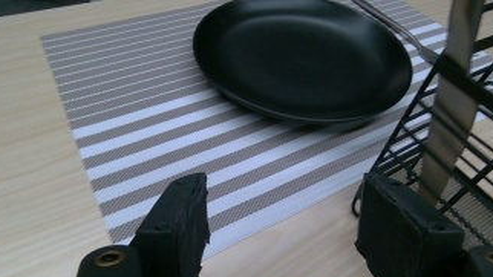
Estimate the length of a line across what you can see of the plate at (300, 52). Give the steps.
True size ≈ 20.1 cm
Edges: (198, 61), (409, 61)
Size in pixels = 409 − 198 = 211 px
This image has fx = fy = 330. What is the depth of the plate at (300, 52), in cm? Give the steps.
Distance = focal length × true size / size in pixels = 330 × 20.1 / 211 = 31.4 cm
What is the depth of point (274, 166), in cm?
26.2
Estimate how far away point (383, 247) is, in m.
0.087
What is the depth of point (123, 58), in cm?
32.8
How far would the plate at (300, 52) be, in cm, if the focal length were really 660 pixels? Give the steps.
Distance = focal length × true size / size in pixels = 660 × 20.1 / 211 = 62.9 cm
